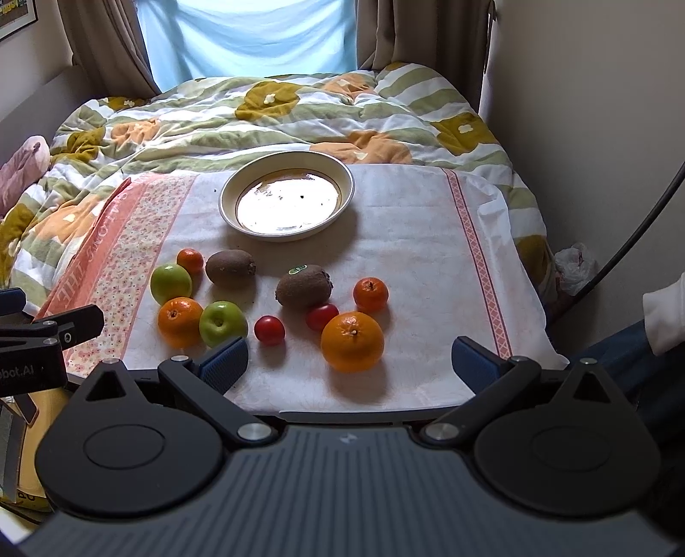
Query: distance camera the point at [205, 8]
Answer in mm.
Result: 1124 millimeters
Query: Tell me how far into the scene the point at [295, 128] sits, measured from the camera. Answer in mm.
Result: 944 millimeters
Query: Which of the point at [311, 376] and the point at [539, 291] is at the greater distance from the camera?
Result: The point at [539, 291]
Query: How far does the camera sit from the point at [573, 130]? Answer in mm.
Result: 729 millimeters
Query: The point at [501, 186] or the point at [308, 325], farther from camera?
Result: The point at [501, 186]
